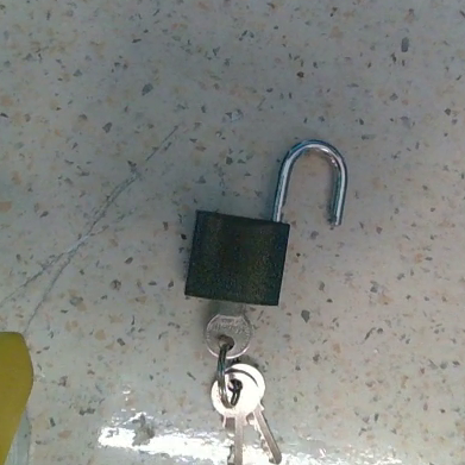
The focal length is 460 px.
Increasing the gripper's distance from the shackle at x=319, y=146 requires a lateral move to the left.
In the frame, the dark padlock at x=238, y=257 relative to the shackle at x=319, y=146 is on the left.
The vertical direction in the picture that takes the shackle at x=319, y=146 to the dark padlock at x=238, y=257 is down.
